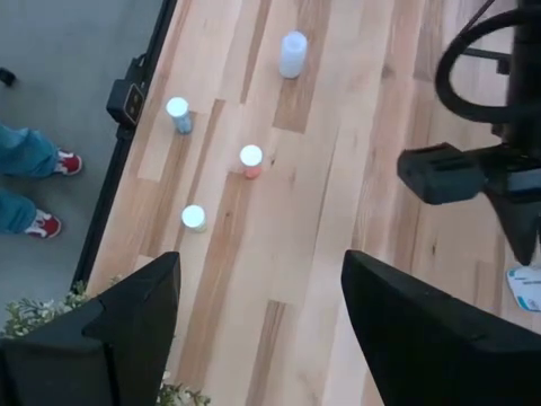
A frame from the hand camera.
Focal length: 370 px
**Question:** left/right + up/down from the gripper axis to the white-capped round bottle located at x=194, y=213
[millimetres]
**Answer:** The in-plane displacement from the gripper axis to the white-capped round bottle located at x=194, y=213 amounts to 52 millimetres to the left and 102 millimetres down.

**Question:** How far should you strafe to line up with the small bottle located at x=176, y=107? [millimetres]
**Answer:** Compared with the fingertips, the small bottle located at x=176, y=107 sits off to the side by 77 millimetres to the left.

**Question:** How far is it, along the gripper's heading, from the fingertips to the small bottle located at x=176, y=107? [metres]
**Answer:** The small bottle located at x=176, y=107 lies ahead of the gripper tips, along the gripper axis, by 0.373 metres.

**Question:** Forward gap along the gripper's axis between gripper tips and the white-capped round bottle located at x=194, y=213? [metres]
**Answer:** The fingertips would draw even with the white-capped round bottle located at x=194, y=213 after a forward move of 0.298 metres.

